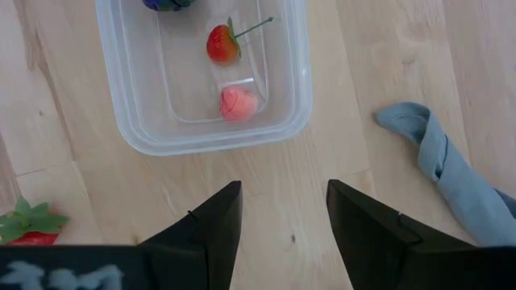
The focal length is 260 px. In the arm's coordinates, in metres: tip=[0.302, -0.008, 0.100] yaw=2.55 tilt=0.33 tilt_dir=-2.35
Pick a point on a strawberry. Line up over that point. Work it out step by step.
Strawberry: pixel (224, 43)
Where the gripper would land: (263, 163)
Error right in the picture ≈ -0.031 m
Error up in the picture ≈ 0.090 m
Picture right, in the arm's axes = (cos(yaw), sin(yaw)) = (cos(2.55), sin(2.55)) = (-0.830, 0.558)
Picture up, in the arm's axes = (-sin(yaw), cos(yaw)) = (-0.558, -0.830)
Move = error right * picture right + error up * picture up = -0.031 * (-0.830, 0.558) + 0.090 * (-0.558, -0.830) = (-0.024, -0.092) m
New position = tip + move = (0.302, -0.008) + (-0.024, -0.092) = (0.278, -0.100) m
Distance to move = sqrt((-0.024)^2 + (-0.092)^2) = 0.095 m
Lined up before the move (within 0.02 m)? 0.095 >= 0.02, so no
